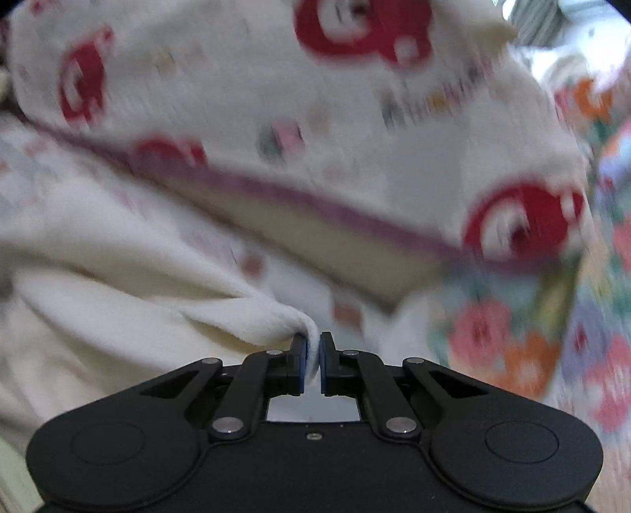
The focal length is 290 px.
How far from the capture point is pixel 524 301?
0.489 metres

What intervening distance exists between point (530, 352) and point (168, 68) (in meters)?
0.918

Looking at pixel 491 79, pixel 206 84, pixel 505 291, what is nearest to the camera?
pixel 491 79

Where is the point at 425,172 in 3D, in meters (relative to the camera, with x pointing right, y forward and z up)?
(0.187, 0.443, 0.166)

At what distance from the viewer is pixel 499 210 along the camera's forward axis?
423 millimetres

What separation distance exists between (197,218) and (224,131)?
0.560 ft

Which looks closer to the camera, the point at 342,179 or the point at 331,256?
the point at 342,179

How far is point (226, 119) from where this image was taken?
451 millimetres

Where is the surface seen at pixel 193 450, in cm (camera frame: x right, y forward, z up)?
(-2.3, 4.6, -3.5)

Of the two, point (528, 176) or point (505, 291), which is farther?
point (505, 291)

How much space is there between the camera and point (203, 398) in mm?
71

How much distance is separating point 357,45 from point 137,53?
1.400ft

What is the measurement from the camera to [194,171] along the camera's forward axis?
51.0 cm

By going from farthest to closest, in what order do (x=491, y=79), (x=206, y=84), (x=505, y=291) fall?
(x=505, y=291)
(x=206, y=84)
(x=491, y=79)

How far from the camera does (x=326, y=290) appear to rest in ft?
1.831

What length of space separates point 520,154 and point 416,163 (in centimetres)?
19.6

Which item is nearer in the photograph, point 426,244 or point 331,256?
point 426,244

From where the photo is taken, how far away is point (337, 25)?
0.346 metres

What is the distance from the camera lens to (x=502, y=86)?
1.142ft

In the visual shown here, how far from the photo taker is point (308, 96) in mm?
417

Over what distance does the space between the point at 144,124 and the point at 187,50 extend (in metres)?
0.174

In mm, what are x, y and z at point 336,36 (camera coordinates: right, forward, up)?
(37, 357, 378)

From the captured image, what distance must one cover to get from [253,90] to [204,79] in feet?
0.327
